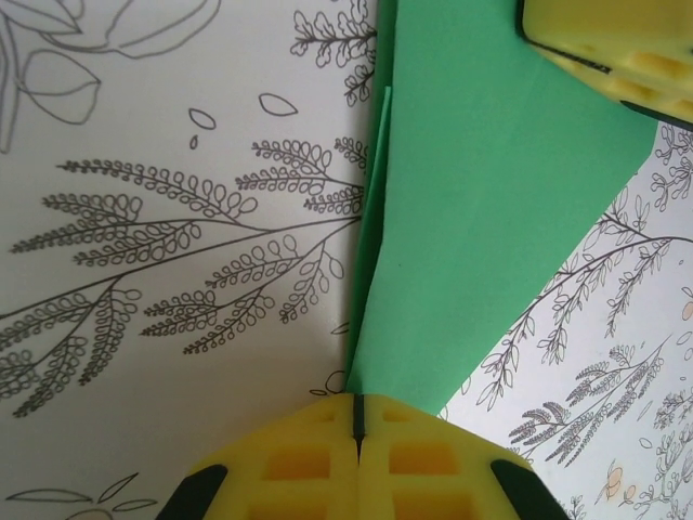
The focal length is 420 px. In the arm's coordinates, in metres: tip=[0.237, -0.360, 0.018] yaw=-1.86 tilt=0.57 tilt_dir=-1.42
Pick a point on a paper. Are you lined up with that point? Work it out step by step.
Paper: at (583, 389)
Spot straight below the gripper: (351, 408)
Offset right in the image ≈ 0.090 m
Offset up in the image ≈ -0.022 m (measured parallel to the ground, though from here the point appears above the landing spot)
Image right, in the arm's axes = (cos(yaw), sin(yaw)) = (cos(-1.86), sin(-1.86)) = (-0.285, -0.958)
Image up, in the arm's axes = (-sin(yaw), cos(yaw)) = (0.958, -0.285)
Move = offset right × image right + offset up × image up = 0.090 × (-0.285, -0.958) + (-0.022) × (0.958, -0.285) = (-0.047, -0.080) m
New position = tip + move = (0.237, -0.360) + (-0.047, -0.080) = (0.190, -0.440) m
Distance to move = √((-0.047)² + (-0.080)²) = 0.093 m
Lined up (within 0.02 m)? 0.093 ≥ 0.02, so no
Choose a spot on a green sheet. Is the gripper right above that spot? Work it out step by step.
Green sheet: at (511, 156)
Spot straight below the gripper: (351, 408)
Offset right in the image ≈ 0.044 m
Offset up in the image ≈ 0.056 m
Image right, in the arm's axes = (cos(yaw), sin(yaw)) = (cos(-1.86), sin(-1.86)) = (-0.285, -0.958)
Image up, in the arm's axes = (-sin(yaw), cos(yaw)) = (0.958, -0.285)
Move = offset right × image right + offset up × image up = 0.044 × (-0.285, -0.958) + 0.056 × (0.958, -0.285) = (0.041, -0.058) m
New position = tip + move = (0.237, -0.360) + (0.041, -0.058) = (0.278, -0.418) m
Distance to move = √(0.041² + (-0.058)²) = 0.071 m
Lined up (within 0.02 m)? 0.071 ≥ 0.02, so no
